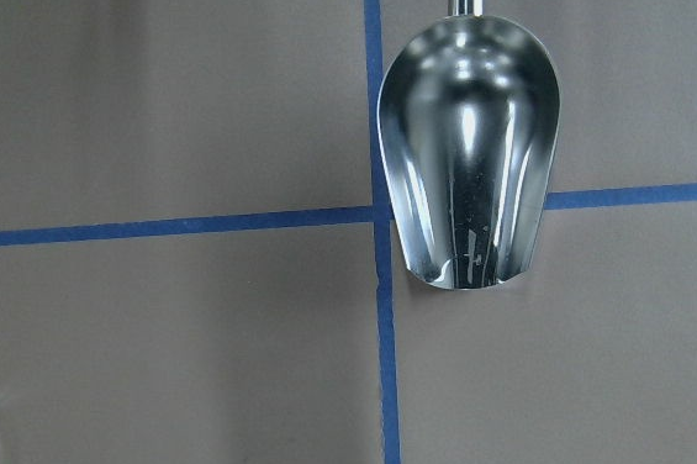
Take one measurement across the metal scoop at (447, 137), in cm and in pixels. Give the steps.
Real span ~ 9.5 cm
Edge pixels: (379, 137), (555, 137)
Apparent span = 555 - 379 = 176 px
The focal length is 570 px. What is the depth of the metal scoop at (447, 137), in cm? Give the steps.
Depth = focal length * real span / apparent span = 570 * 9.5 / 176 = 30.8 cm
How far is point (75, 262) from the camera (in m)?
0.380
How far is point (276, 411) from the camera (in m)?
0.360
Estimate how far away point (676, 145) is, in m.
0.330
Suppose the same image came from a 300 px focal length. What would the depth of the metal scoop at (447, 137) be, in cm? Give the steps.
Depth = focal length * real span / apparent span = 300 * 9.5 / 176 = 16.2 cm
